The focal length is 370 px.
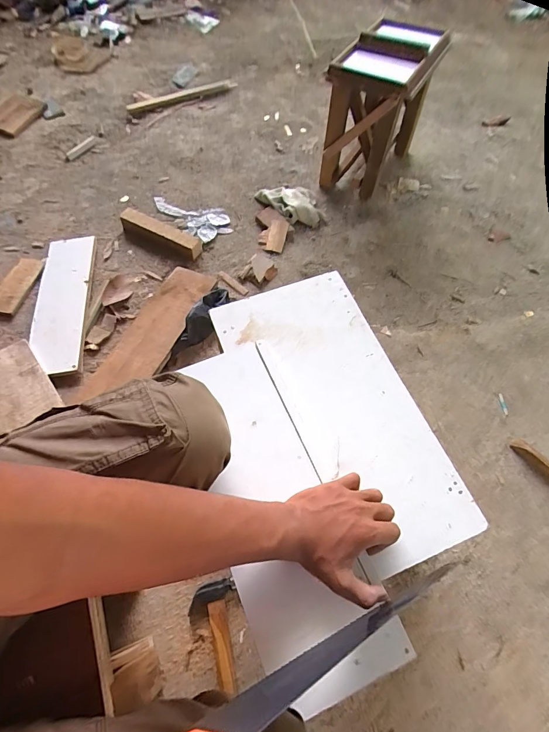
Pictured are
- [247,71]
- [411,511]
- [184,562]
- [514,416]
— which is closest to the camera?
[184,562]

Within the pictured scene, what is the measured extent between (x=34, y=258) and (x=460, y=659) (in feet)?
4.092

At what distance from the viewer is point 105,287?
0.916 metres

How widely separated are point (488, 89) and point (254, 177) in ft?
3.707

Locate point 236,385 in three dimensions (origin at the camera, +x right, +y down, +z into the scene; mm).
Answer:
(-53, 27, 511)

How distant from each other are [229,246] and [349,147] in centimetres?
50.6

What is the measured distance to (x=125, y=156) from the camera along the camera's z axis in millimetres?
1203

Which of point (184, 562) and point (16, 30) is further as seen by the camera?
point (16, 30)

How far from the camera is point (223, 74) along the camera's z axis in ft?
5.160

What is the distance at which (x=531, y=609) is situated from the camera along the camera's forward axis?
626 mm

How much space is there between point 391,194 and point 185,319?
78.9 cm

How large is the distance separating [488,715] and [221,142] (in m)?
1.562

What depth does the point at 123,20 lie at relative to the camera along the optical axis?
66.82 inches

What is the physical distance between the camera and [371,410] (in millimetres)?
510

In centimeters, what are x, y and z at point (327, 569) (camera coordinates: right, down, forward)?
(5.3, 20.5, 37.1)

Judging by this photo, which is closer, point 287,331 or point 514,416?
point 287,331

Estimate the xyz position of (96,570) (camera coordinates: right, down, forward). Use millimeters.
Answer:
(-103, 117, 212)

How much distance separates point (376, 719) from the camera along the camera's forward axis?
0.552 meters

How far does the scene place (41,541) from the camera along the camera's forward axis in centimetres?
18.1

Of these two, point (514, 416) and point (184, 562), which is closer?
point (184, 562)

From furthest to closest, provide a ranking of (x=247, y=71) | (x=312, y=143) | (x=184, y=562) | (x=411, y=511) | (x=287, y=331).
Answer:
1. (x=247, y=71)
2. (x=312, y=143)
3. (x=287, y=331)
4. (x=411, y=511)
5. (x=184, y=562)

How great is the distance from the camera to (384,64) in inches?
37.15

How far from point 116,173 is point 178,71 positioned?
2.224 feet
